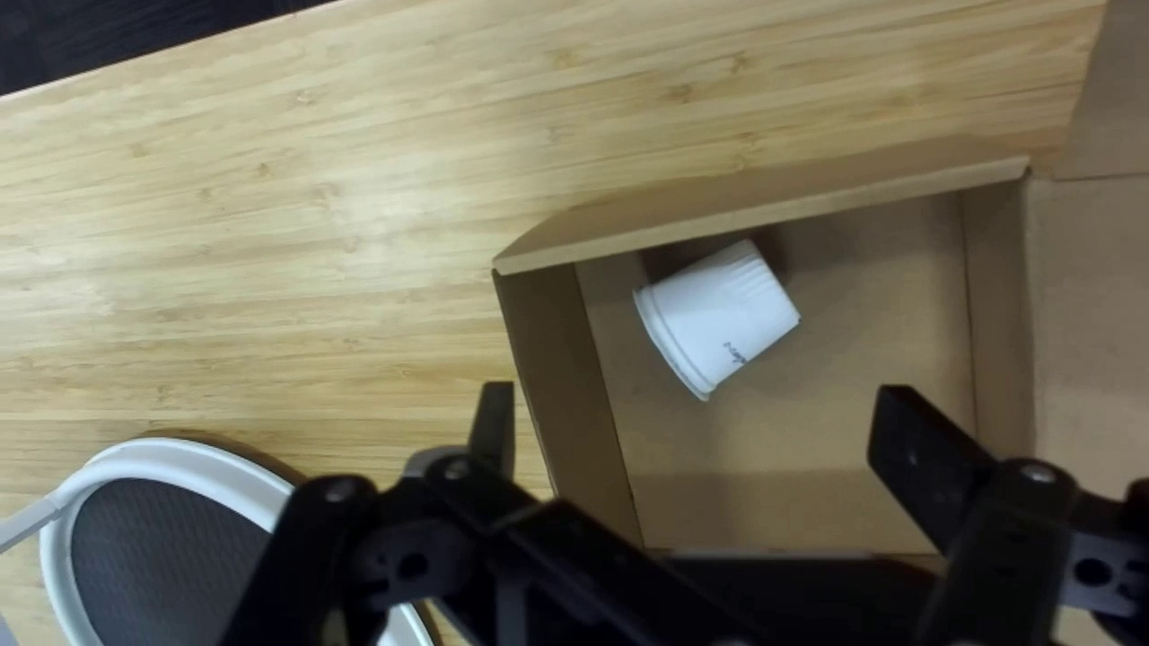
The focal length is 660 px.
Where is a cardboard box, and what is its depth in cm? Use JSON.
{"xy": [911, 252], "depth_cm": 24.0}
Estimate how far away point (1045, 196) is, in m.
0.156
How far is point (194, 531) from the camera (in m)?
0.397
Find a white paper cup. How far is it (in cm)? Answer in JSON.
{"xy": [715, 312], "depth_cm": 22.7}
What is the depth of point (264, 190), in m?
0.318
